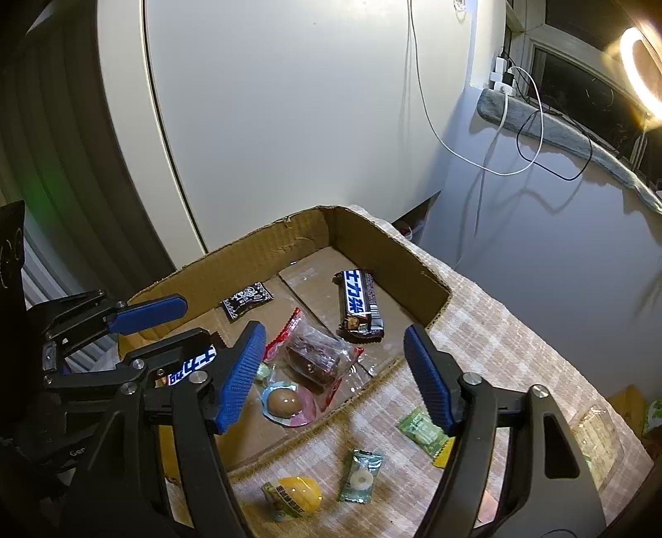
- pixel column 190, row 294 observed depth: 220 mm
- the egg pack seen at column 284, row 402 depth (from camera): 172 mm
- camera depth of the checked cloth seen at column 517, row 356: 205 mm
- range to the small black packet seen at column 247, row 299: 246 mm
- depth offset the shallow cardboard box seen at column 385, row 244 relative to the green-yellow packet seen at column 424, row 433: 81 mm
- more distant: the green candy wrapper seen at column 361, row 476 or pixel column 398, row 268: pixel column 398, row 268
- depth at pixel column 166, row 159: 174 mm
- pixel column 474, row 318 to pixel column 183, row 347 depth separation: 123 mm
